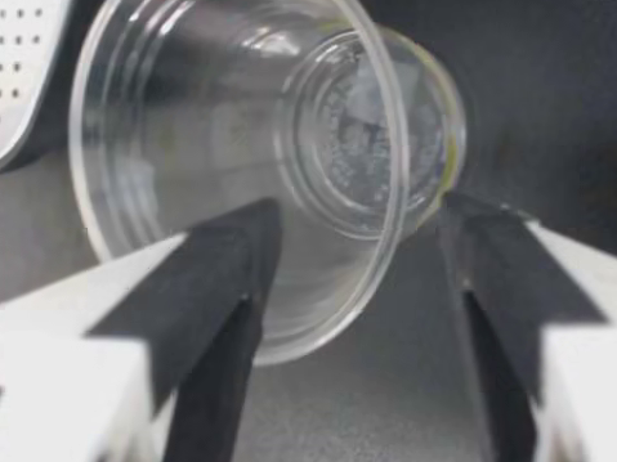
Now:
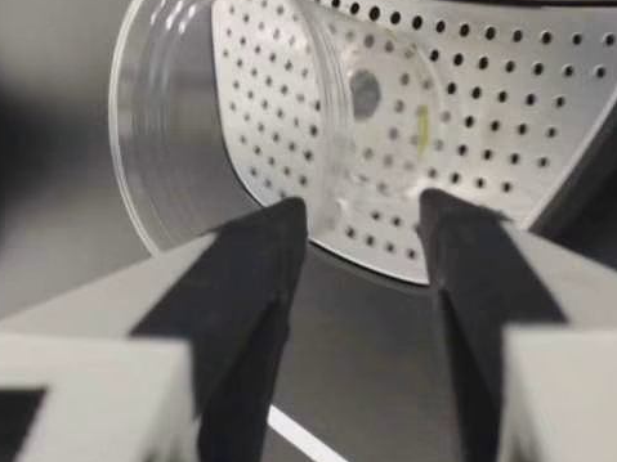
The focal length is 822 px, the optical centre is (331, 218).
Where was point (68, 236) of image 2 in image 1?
out of view
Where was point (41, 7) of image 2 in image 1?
out of view
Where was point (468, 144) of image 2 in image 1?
out of view
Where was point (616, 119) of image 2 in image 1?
out of view
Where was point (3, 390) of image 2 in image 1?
on the gripper
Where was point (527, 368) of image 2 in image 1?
on the gripper
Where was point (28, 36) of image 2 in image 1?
out of view
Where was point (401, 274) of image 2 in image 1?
out of view
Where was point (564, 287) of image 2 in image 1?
on the gripper
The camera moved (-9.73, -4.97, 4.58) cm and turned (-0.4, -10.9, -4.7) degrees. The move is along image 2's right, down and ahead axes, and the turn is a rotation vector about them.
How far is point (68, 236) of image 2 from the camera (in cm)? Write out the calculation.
Match in image 1: out of view, so can't triangulate
Depth by eye ~ 48.0 cm
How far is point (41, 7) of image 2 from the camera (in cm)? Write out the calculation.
Match in image 1: out of view, so can't triangulate
Depth by eye ~ 48.3 cm
